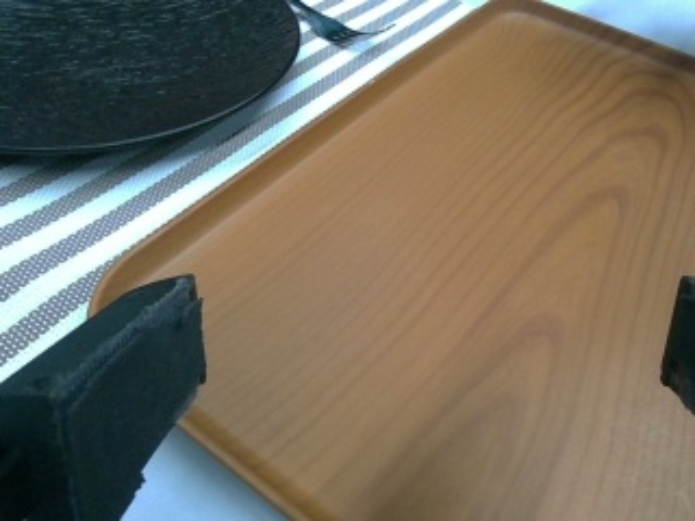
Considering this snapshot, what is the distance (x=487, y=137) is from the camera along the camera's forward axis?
10.04 inches

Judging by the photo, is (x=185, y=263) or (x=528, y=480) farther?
(x=185, y=263)

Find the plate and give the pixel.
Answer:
[92, 66]

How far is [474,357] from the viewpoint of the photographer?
0.563 ft

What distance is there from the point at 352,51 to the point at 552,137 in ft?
0.47

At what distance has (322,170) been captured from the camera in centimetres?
23.2

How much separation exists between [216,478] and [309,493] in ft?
0.09

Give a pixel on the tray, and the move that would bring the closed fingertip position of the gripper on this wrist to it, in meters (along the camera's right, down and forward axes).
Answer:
(496,237), offset (0.048, -0.018, 0.098)

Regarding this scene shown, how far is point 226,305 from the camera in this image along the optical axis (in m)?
0.18

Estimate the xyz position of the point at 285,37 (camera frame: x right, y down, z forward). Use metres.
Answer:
(-0.035, -0.128, 0.275)

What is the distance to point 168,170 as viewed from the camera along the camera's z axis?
0.23 meters

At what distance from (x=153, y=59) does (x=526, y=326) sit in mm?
248

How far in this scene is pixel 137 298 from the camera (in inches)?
3.08

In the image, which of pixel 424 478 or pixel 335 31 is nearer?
pixel 424 478

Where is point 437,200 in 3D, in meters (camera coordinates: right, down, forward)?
(0.043, -0.029, 0.223)

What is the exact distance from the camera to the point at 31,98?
0.814 feet

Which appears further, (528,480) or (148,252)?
(148,252)

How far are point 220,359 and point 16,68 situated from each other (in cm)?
20.9

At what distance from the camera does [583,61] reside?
314 millimetres
